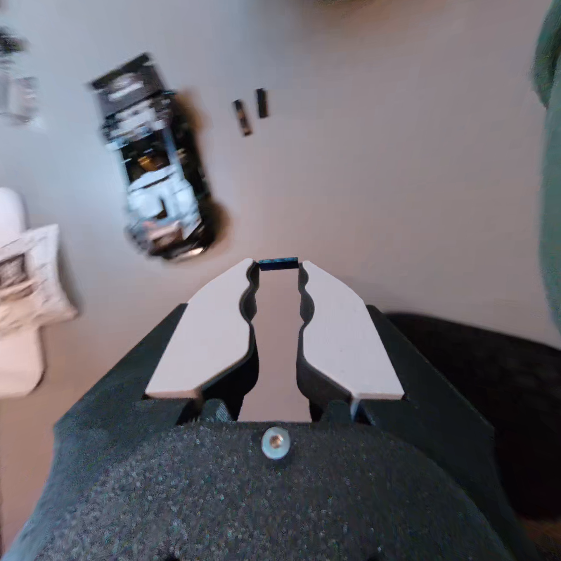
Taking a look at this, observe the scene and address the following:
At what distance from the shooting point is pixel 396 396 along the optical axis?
0.205 feet

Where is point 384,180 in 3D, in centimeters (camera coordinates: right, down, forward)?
(8.8, -8.4, 19.8)

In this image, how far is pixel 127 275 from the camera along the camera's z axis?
24.1cm

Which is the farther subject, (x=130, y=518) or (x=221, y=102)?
(x=221, y=102)

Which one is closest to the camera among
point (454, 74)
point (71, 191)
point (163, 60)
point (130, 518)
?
point (130, 518)

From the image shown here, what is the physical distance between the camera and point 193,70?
0.225 metres

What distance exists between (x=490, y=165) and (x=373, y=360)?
0.689ft

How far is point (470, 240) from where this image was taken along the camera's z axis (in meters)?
0.187

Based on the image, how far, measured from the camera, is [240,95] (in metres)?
0.218

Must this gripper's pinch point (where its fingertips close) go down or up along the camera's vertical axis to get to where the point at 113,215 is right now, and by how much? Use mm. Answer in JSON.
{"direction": "up", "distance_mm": 58}

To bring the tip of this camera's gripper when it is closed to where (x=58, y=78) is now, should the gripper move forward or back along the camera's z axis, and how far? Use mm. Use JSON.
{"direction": "forward", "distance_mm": 108}

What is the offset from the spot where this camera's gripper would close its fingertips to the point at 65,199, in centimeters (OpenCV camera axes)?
(-22.9, -7.7, 10.9)

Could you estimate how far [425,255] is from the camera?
0.634ft

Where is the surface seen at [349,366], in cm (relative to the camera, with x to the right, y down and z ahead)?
(2.0, 2.5, 7.0)

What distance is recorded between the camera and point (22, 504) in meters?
0.268

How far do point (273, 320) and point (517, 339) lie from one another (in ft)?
0.617

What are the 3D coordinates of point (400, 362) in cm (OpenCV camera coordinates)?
(3.6, 2.5, 7.1)

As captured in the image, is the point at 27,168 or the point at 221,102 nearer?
the point at 221,102

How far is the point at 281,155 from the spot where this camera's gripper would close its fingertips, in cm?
12.4

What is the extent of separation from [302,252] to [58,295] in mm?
251

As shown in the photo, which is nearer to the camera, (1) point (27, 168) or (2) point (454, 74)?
(2) point (454, 74)

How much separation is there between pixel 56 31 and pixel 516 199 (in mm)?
471

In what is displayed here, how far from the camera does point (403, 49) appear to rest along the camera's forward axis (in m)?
0.193

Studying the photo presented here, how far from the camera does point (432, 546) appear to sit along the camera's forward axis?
3.7 cm

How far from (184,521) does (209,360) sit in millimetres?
35

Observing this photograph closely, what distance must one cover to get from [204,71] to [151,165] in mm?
106

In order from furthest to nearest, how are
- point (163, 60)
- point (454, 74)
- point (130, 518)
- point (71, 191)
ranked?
point (71, 191) → point (163, 60) → point (454, 74) → point (130, 518)
